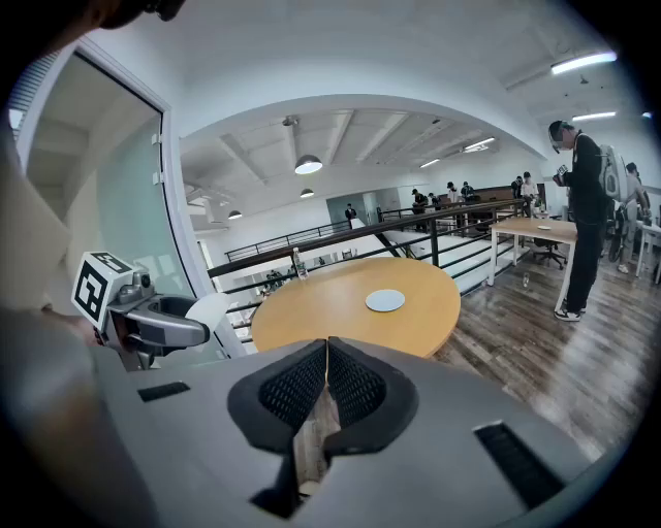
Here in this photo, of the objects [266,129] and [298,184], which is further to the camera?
[298,184]

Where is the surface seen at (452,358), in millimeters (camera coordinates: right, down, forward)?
(960, 770, 897)

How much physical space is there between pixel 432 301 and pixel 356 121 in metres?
5.337

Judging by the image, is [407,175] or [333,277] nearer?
[333,277]

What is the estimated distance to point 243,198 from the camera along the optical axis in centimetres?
611.9

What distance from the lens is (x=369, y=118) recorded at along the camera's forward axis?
3.578 metres

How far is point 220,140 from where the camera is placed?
243.2 cm

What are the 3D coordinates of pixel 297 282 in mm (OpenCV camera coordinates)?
(-222, 161, 1088)

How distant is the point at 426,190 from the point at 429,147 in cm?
263.7

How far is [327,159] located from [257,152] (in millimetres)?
3091

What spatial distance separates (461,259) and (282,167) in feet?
20.617

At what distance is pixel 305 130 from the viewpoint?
3708 millimetres

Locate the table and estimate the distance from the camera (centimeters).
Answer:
[341, 305], 66.9 centimeters

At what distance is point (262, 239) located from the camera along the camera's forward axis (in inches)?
267.74

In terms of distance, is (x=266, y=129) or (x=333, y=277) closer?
(x=333, y=277)

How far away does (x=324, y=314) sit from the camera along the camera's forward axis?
0.634 metres

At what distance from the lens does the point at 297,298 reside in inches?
32.87

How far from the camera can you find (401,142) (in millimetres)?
4927
